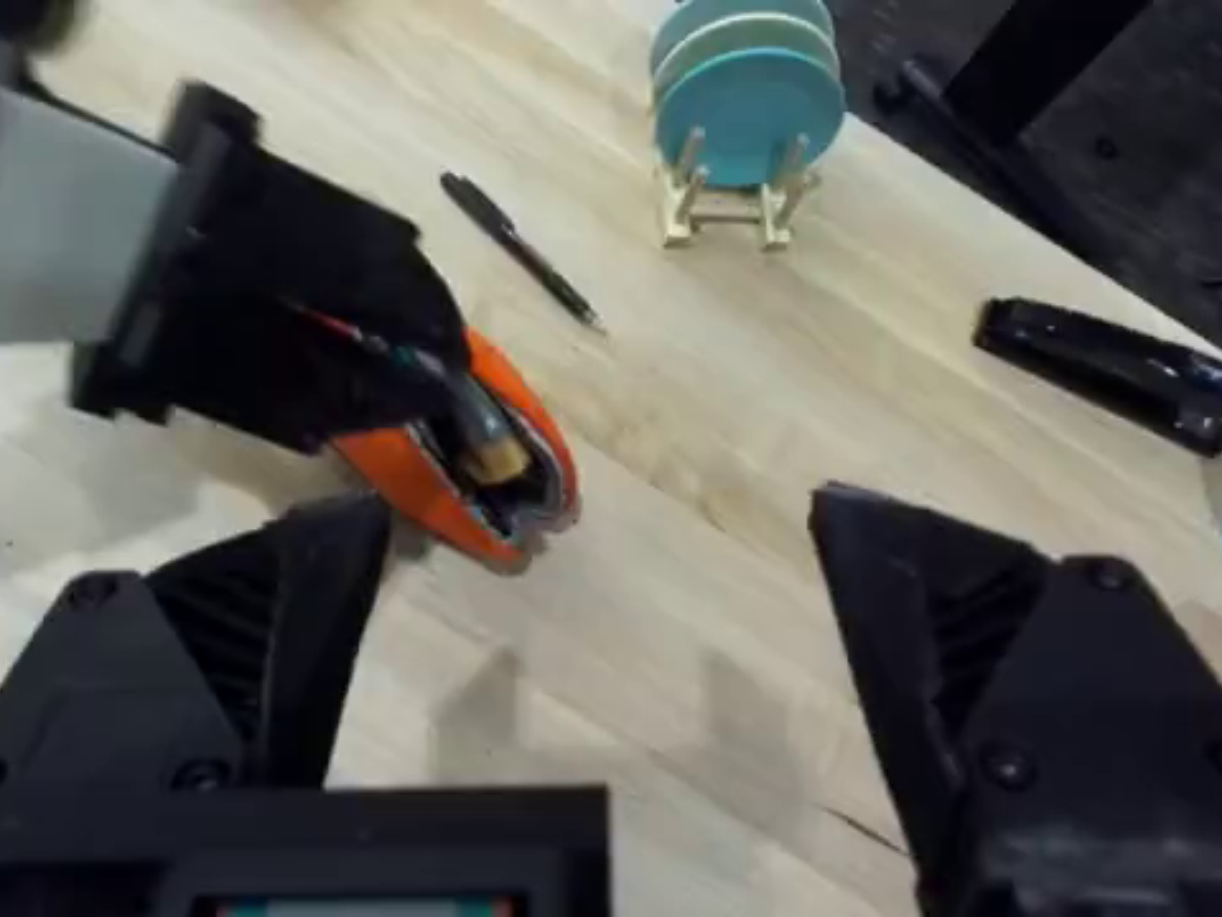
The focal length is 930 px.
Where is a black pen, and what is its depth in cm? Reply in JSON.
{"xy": [520, 248], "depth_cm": 58.8}
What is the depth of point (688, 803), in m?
0.520
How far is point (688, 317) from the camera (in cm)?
60.0
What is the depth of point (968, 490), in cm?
59.6
